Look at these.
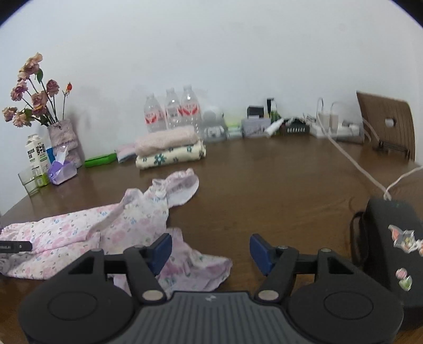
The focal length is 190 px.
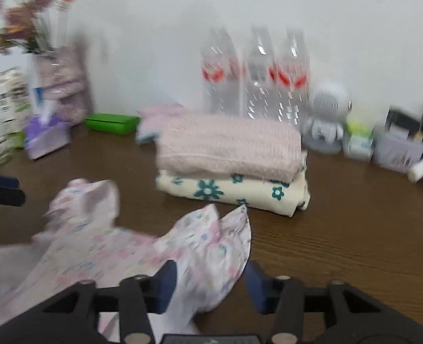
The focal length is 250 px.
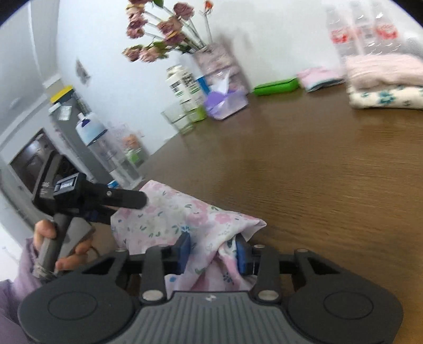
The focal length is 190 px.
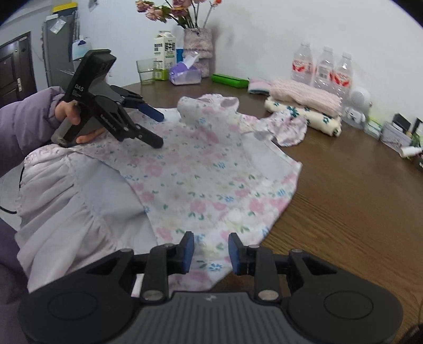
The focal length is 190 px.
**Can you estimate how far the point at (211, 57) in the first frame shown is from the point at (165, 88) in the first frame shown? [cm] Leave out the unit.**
21.8

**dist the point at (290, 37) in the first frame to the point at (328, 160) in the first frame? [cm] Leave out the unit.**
56.3

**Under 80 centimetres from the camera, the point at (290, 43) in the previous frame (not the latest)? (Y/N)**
Y

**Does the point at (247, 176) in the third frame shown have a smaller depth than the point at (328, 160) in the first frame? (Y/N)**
Y

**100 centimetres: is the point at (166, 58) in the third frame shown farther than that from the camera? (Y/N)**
N

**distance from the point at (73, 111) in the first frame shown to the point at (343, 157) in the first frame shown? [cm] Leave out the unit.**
108.4

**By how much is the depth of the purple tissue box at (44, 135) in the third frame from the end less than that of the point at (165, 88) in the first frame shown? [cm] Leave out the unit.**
21.5

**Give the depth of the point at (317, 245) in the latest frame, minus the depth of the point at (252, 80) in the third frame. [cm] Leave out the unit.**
-50.9

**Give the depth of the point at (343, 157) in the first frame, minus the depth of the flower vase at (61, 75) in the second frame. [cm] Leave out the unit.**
-14.6

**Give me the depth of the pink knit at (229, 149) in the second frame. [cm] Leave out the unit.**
27.9

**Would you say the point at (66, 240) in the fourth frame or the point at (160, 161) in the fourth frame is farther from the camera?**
point at (160, 161) in the fourth frame

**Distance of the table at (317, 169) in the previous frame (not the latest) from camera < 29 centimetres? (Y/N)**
Y

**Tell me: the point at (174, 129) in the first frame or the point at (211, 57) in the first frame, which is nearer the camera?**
point at (174, 129) in the first frame

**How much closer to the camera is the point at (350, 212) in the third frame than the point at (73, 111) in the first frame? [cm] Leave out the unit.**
56.4

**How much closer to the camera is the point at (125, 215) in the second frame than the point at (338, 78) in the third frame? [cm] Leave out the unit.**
6.5

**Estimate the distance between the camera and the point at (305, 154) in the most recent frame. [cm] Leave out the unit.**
30.7

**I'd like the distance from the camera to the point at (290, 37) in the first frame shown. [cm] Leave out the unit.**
56.3

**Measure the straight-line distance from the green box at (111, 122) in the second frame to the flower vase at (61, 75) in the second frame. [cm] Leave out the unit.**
23.5

